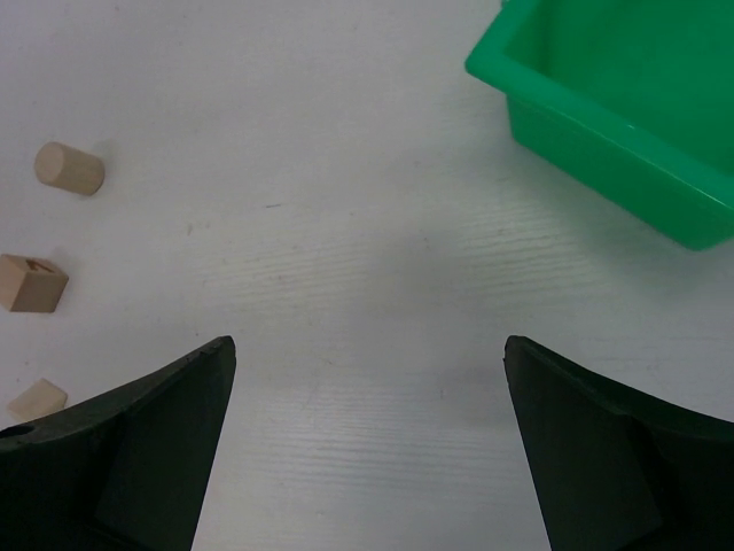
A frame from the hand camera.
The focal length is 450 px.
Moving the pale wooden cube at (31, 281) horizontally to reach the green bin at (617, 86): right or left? right
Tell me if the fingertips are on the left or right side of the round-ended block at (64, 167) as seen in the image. right
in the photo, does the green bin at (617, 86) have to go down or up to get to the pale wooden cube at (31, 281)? down
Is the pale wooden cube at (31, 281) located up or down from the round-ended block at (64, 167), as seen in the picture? down
